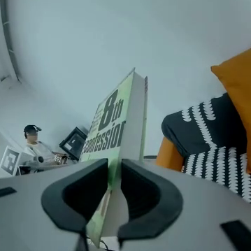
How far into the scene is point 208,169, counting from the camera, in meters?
0.431 meters

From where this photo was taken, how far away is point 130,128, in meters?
0.121 meters

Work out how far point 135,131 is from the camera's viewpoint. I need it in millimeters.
124 millimeters

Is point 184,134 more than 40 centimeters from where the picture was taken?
Yes

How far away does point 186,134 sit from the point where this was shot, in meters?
0.596 meters

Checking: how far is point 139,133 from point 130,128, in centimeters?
1.4 centimeters

